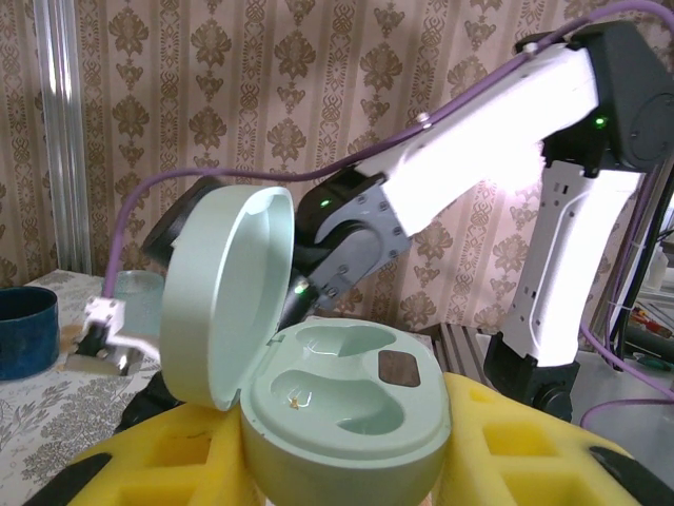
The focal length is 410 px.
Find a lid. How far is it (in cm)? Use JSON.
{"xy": [254, 232], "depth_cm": 9.0}
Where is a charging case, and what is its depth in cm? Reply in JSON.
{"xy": [342, 400], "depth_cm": 7.6}
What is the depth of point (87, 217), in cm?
79.0
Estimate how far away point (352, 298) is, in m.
0.785
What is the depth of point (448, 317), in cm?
77.8
